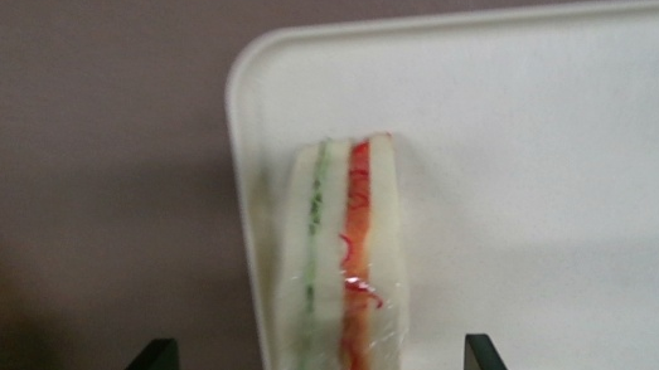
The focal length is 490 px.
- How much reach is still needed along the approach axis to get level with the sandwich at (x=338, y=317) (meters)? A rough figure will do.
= 0.03
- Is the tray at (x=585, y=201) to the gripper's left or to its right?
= right
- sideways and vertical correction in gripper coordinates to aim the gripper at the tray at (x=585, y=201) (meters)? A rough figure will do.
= 0.12 right, then 0.03 up
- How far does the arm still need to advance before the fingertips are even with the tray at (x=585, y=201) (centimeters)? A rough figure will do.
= 10
